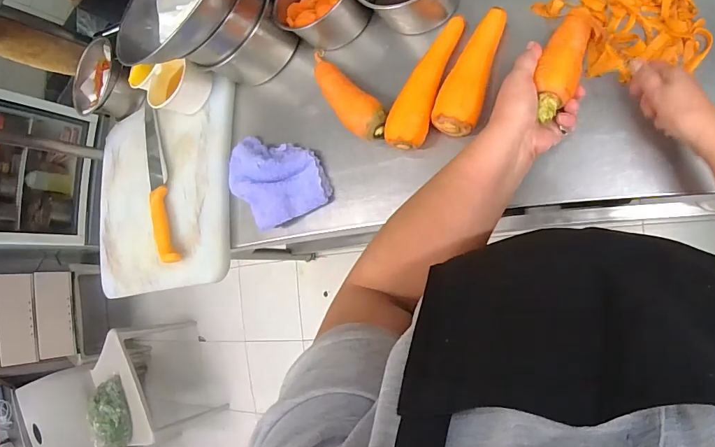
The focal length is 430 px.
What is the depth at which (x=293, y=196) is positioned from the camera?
0.561m

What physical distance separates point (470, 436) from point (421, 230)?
22.1 cm

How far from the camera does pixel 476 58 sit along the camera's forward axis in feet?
1.486

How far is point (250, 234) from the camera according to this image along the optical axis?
626mm

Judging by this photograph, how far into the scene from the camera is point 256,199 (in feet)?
1.880

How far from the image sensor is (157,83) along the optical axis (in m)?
0.669

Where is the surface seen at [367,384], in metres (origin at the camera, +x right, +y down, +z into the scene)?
(0.002, 0.085, 0.220)

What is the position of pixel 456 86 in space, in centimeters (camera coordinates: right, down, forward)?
(10.1, -15.3, 44.9)

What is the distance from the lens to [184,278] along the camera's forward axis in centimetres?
65.2

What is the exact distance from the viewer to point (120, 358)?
138.9cm

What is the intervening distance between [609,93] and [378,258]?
0.334 meters

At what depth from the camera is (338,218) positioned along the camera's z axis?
54.9 centimetres

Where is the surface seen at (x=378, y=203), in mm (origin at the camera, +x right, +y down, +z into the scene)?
(26, -25, 529)

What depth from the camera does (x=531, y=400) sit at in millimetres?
157
